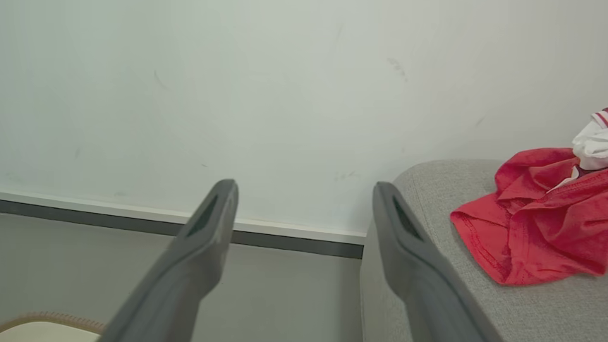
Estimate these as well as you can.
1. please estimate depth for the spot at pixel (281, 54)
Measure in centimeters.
59.8 cm
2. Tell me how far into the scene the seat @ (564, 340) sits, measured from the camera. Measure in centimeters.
23.8 cm
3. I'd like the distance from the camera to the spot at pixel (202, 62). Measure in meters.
0.620 m
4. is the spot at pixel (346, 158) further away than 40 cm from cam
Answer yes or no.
Yes
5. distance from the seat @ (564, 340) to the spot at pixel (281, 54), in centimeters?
53.4 cm
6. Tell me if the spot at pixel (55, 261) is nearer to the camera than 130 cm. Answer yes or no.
Yes
